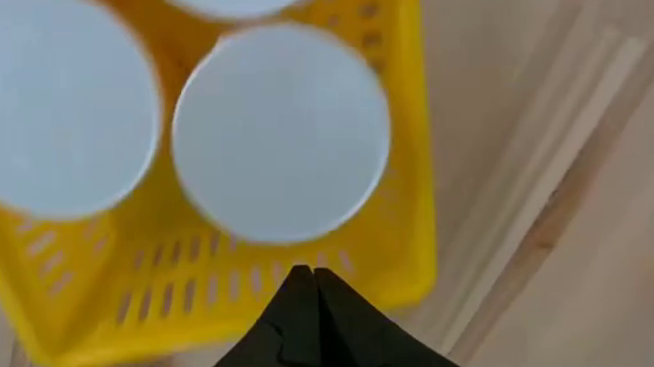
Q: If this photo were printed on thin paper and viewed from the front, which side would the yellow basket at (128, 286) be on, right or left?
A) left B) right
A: A
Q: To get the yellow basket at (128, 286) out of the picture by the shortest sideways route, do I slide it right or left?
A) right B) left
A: B
